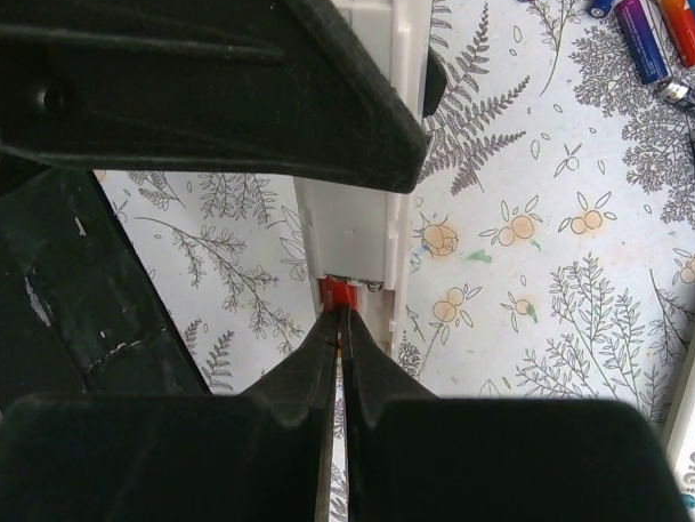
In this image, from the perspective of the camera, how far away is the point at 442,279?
0.243 m

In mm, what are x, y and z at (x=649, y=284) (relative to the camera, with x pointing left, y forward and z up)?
(-161, 237, -13)

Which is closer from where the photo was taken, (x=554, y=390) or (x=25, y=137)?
(x=25, y=137)

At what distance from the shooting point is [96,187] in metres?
0.254

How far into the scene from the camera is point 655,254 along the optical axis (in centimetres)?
23.5

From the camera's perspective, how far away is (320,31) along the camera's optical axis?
73 millimetres

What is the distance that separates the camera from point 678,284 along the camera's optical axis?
0.236 m

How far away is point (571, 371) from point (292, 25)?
236 millimetres

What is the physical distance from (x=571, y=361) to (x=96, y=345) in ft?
0.885

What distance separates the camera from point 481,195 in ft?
0.783

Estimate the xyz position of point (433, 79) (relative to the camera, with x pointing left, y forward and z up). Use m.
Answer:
(-0.020, 0.107, 0.043)

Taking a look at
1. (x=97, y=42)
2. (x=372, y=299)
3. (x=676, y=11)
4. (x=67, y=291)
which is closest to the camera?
(x=97, y=42)

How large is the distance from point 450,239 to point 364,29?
174 millimetres

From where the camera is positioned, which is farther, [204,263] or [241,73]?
[204,263]

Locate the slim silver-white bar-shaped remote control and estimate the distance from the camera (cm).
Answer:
(344, 237), 11.6 cm

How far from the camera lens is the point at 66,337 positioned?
0.261 m

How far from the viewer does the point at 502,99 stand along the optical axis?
9.21 inches

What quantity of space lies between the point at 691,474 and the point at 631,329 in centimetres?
7.4

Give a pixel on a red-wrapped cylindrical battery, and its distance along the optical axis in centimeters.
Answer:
(340, 292), 13.5 centimeters
